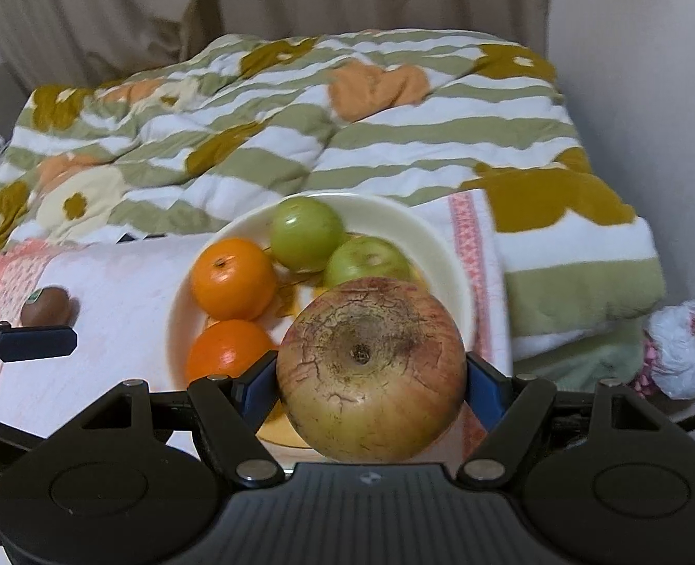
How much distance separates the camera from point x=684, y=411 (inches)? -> about 17.9 inches
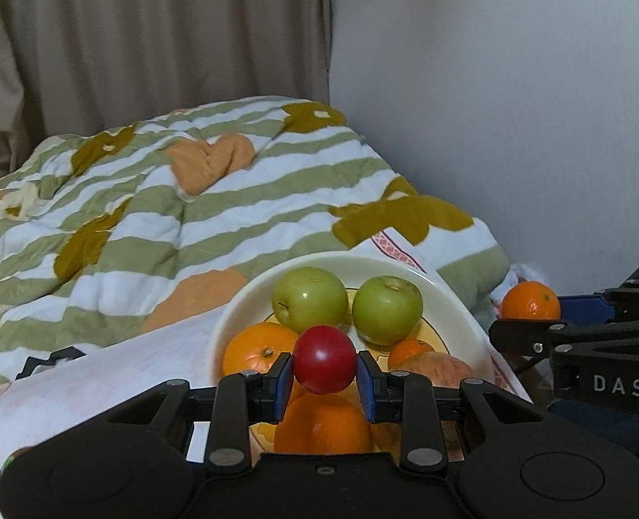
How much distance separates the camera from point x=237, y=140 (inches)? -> about 30.7 inches
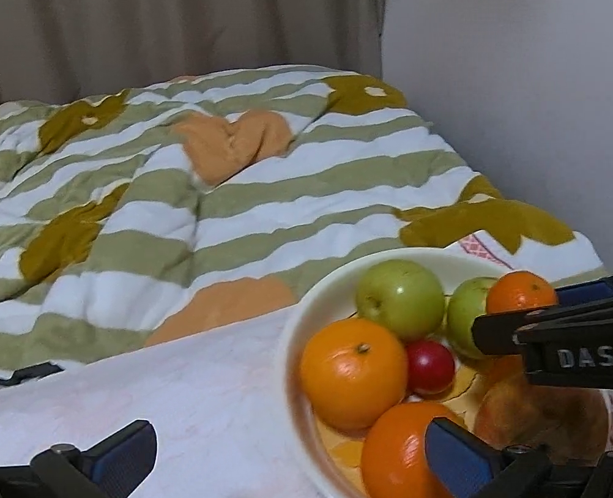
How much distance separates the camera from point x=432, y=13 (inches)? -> about 38.5 inches
